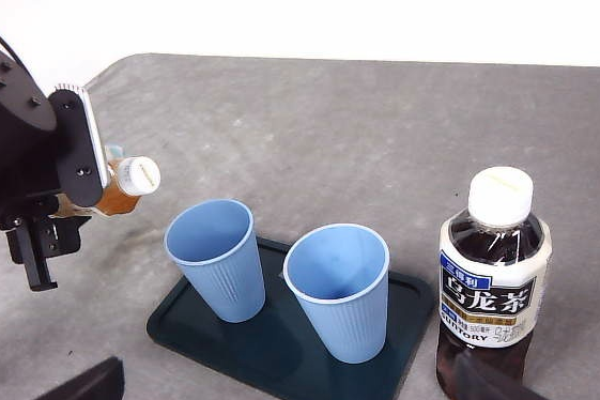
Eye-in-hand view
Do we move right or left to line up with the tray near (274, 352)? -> left
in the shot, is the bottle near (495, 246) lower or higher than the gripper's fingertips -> higher
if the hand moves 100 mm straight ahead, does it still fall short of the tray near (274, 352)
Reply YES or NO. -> YES
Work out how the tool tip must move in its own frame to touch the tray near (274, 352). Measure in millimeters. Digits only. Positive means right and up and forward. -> [-14, -176, 283]
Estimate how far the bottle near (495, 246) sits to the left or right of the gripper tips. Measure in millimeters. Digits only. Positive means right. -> 111
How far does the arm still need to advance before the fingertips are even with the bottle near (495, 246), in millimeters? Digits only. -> 142
